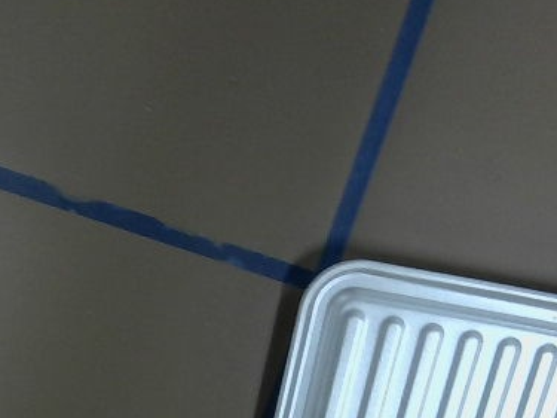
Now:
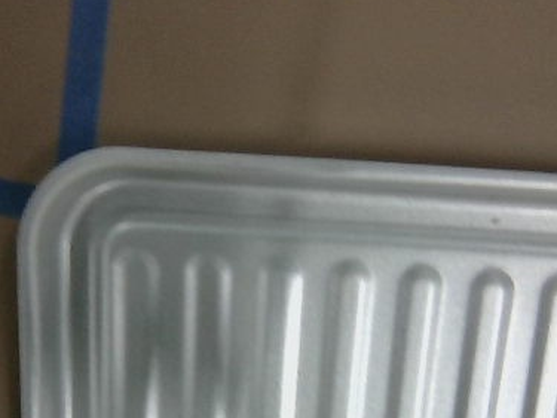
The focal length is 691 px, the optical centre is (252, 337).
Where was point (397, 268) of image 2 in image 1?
[498, 338]
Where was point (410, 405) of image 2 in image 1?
[491, 413]
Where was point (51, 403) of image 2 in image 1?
[292, 390]
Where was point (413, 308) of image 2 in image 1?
[502, 360]
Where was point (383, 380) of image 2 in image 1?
[479, 397]
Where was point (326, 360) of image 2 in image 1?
[448, 383]
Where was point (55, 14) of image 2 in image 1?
[336, 177]
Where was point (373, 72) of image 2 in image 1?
[503, 230]
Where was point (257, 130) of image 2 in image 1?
[434, 253]
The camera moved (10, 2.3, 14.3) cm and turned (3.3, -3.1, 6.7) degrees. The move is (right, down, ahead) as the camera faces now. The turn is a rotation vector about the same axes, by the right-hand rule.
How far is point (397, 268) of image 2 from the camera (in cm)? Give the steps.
Same point in image 1: (498, 338)
Lens distortion: small
With the camera's turn undone = (498, 338) rotated by (-3.3, 3.1, -6.7) degrees = (542, 347)
Shift in x = 542 − 397 = 145 px
Pixels from centre = 542 − 252 = 290 px
Depth = (focal length × move right − pixels from centre × move ahead) ÷ shift = (691 × 10 − 290 × 14.3) ÷ 145 = (6910 − 4147) ÷ 145 = 2763 ÷ 145 = 19.1 cm
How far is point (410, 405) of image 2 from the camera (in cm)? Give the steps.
Same point in image 1: (491, 413)
Lens distortion: small
With the camera's turn undone = (491, 413) rotated by (-3.3, 3.1, -6.7) degrees = (545, 424)
Shift in x = 545 − 410 = 135 px
Pixels from centre = 545 − 252 = 293 px
Depth = (focal length × move right − pixels from centre × move ahead) ÷ shift = (691 × 10 − 293 × 14.3) ÷ 135 = (6910 − 4189.9) ÷ 135 = 2720.1 ÷ 135 = 20.1 cm
